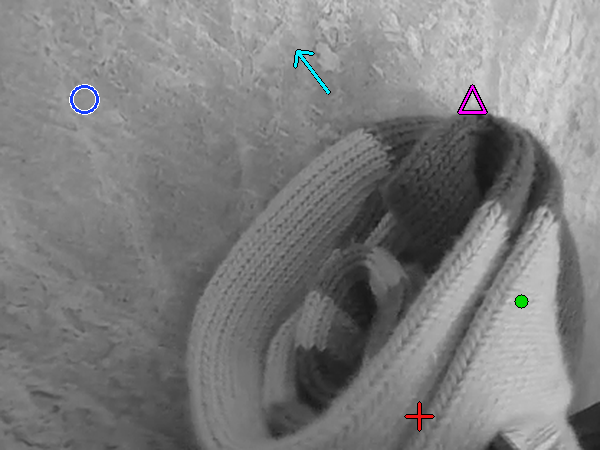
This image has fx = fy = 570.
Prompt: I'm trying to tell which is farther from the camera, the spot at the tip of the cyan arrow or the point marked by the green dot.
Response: the spot at the tip of the cyan arrow

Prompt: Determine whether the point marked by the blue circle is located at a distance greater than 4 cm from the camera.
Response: yes

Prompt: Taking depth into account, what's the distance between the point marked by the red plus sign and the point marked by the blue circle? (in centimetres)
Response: 6.3 cm

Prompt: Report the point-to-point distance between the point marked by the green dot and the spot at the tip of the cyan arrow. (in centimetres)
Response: 5.8 cm

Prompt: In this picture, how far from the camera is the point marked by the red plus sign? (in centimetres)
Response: 6.8 cm

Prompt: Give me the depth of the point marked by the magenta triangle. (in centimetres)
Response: 13.2 cm

